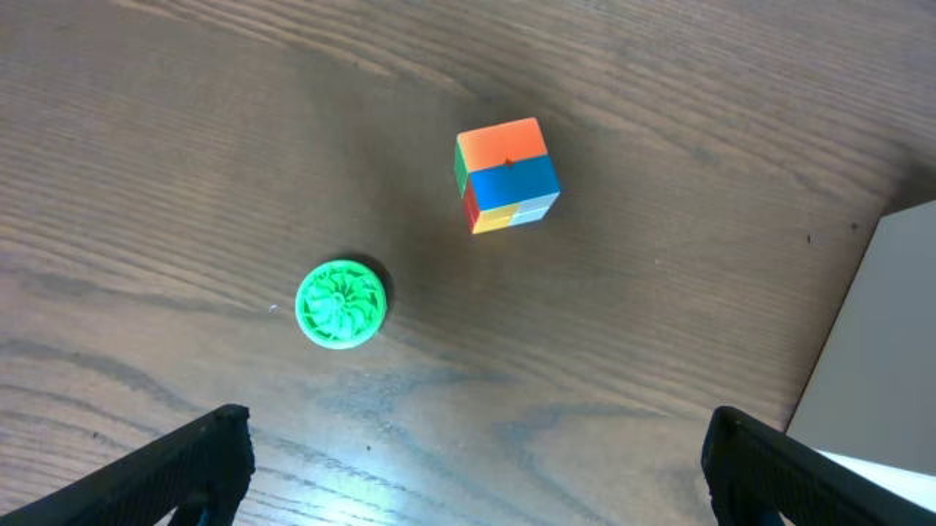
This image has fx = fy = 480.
If you rotated the image a full 360 degrees, which side of the multicoloured cube at (505, 174) would the green round toy be on, left or right?
(A) right
(B) left
=> B
Suppose the picture is spun 180°: on which side of the green round toy does the multicoloured cube at (505, 174) land, right or left?
(A) right
(B) left
=> B
Sweeping upward from the bottom border of the picture, would the green round toy be reached after the multicoloured cube at (505, 174)?
(A) no
(B) yes
=> A
